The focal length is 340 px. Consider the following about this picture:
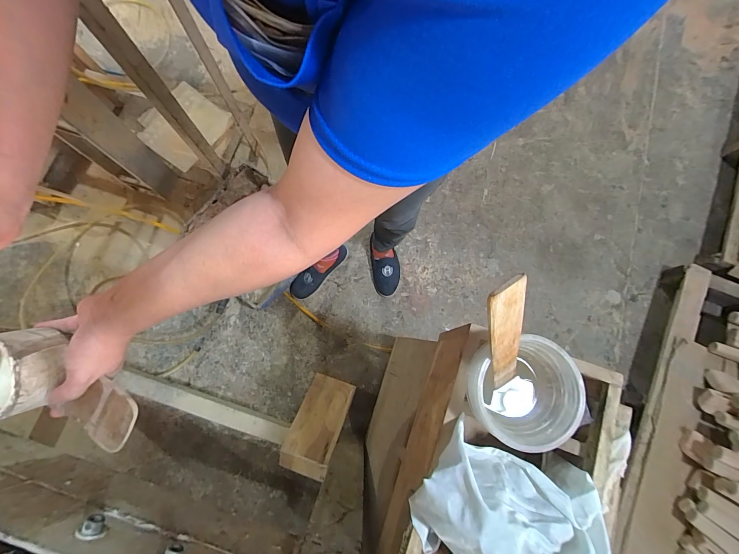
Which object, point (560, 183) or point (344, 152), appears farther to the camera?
point (560, 183)

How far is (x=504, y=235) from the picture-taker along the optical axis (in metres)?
1.23

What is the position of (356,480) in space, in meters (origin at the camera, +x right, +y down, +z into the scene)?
(-0.025, 0.394, 0.652)

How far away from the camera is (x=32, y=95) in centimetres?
24.3

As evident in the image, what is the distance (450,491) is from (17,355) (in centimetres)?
42.6

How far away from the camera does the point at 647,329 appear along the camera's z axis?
1161 mm

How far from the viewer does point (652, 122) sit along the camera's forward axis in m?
1.21

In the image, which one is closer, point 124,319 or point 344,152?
point 344,152

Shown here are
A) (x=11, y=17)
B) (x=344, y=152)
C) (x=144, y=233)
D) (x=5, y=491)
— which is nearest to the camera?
(x=344, y=152)

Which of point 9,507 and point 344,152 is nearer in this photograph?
point 344,152

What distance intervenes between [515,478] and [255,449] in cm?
93.2

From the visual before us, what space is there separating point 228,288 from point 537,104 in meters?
0.26

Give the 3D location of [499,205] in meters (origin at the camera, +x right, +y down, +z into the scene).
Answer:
(0.471, -0.259, 1.222)

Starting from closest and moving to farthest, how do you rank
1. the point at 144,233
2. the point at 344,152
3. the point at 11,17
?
the point at 344,152, the point at 11,17, the point at 144,233

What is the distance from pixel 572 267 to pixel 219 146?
1.27 meters

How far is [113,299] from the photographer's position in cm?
31.6

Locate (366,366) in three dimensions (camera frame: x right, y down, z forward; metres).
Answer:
(-0.011, 0.298, 1.127)

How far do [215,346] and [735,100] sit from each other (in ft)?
6.39

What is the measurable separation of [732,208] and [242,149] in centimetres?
171.5

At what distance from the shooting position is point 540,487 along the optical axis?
1.142ft

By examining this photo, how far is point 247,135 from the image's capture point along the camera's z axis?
1183mm

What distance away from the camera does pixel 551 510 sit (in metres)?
0.34

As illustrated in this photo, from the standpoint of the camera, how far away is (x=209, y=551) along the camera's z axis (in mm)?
347
